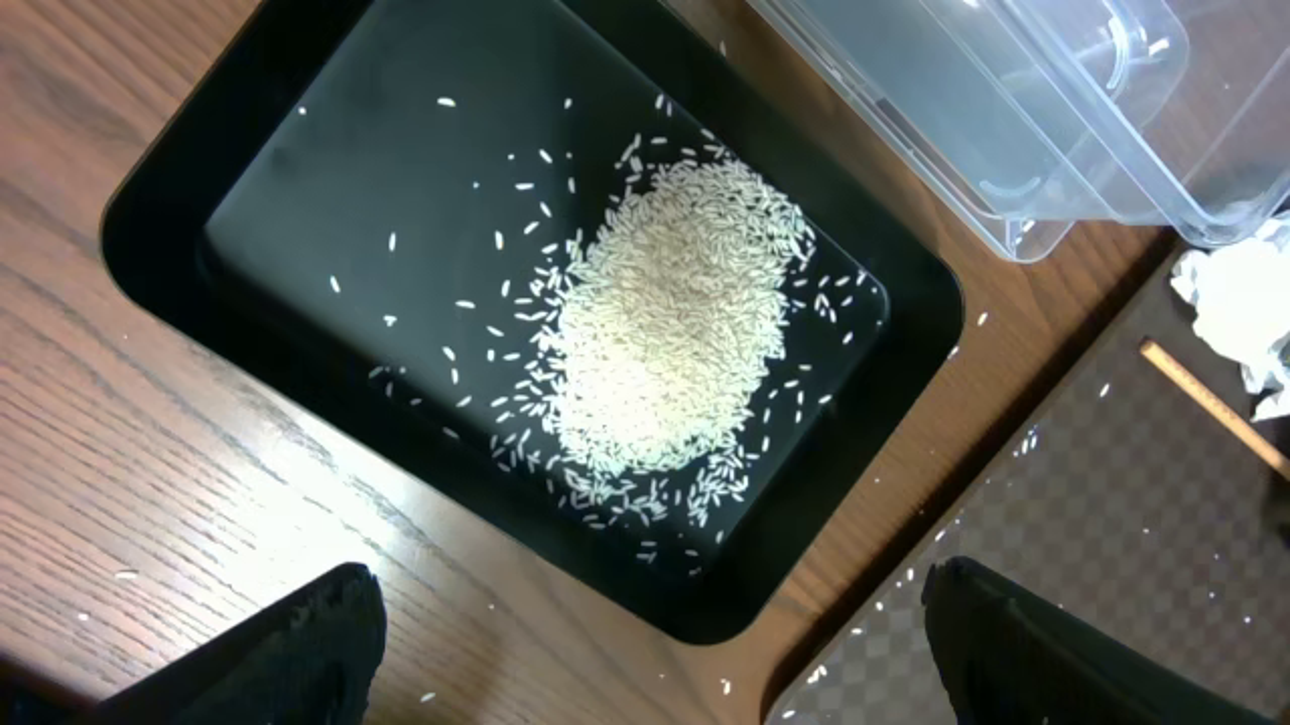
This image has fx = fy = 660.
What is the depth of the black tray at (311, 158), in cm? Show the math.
Real size ~ 27.5 cm
Edge pixels: (229, 48), (875, 451)
Size in pixels = sqrt((875 - 229)**2 + (451 - 48)**2) = 761 px
Distance = focal length * real size / size in pixels = 660 * 27.5 / 761 = 23.9 cm
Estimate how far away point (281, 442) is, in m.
0.260
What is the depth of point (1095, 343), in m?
0.330
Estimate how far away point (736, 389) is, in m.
0.294
